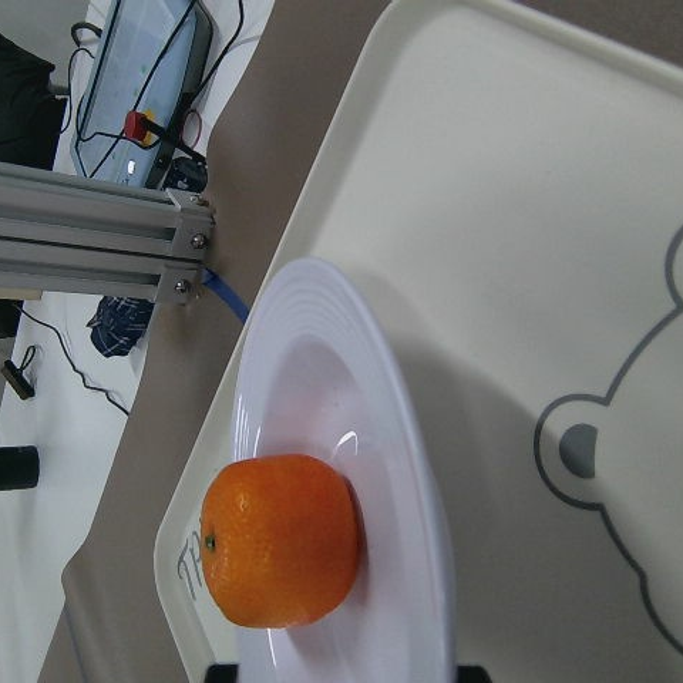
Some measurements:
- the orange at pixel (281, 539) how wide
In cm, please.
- 5.6cm
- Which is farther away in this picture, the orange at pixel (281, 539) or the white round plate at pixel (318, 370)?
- the white round plate
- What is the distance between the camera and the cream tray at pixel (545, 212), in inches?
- 8.7in
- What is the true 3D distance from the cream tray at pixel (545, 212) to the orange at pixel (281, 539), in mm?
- 138mm
